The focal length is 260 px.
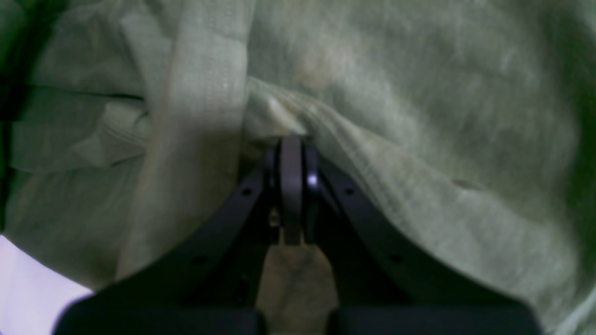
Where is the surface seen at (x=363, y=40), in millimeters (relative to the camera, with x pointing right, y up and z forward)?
(34, 66, 132)

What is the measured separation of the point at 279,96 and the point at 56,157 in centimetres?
13.2

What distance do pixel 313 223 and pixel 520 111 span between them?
0.12 m

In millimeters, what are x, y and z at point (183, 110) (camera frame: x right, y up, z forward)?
(-51, 25, 113)

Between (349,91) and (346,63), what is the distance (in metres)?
0.02

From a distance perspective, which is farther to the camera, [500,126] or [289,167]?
[500,126]

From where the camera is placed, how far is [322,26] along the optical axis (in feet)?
0.45

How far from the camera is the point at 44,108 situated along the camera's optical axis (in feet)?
0.56

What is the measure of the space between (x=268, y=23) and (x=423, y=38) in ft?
0.26

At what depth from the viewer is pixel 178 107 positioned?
11.2 cm

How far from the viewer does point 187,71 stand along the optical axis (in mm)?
114

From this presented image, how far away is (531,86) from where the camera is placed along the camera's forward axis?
0.13 meters

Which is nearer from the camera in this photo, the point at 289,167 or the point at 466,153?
the point at 289,167

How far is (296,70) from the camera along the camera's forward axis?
0.433 ft

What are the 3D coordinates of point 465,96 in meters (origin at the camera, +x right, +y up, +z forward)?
(0.085, 0.037, 0.129)

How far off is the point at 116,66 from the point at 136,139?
0.04m

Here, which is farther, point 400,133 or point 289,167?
point 400,133

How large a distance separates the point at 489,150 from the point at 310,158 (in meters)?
0.10

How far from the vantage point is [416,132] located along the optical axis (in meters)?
0.13

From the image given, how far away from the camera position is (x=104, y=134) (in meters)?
0.13

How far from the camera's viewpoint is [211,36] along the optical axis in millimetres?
116
